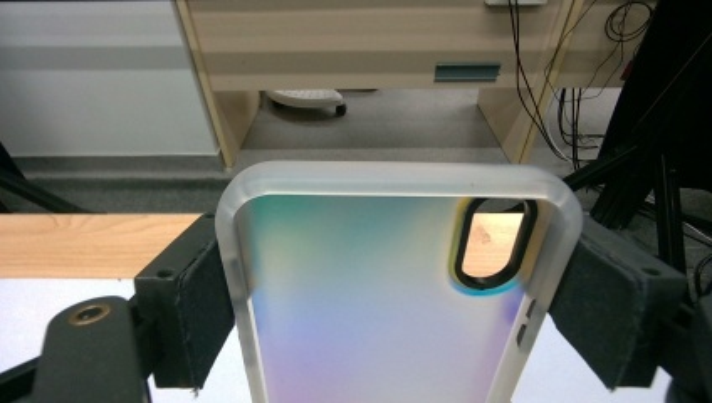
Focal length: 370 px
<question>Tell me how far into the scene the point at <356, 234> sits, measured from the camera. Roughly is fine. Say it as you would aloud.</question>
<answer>three inches</answer>
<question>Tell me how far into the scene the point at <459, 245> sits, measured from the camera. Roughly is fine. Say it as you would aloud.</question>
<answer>three inches</answer>
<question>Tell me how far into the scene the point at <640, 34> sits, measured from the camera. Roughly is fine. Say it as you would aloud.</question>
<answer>forty-four inches</answer>
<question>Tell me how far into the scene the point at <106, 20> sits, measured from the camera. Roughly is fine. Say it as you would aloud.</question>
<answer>forty-four inches</answer>
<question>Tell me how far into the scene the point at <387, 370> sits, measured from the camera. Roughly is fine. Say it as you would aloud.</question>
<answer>four inches</answer>
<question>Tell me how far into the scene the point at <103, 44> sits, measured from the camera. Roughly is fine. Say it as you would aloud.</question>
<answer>forty-six inches</answer>
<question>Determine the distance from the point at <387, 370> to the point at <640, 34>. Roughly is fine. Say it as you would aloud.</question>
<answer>fifty-eight inches</answer>
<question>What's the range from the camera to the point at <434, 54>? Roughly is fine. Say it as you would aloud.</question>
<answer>forty-seven inches</answer>
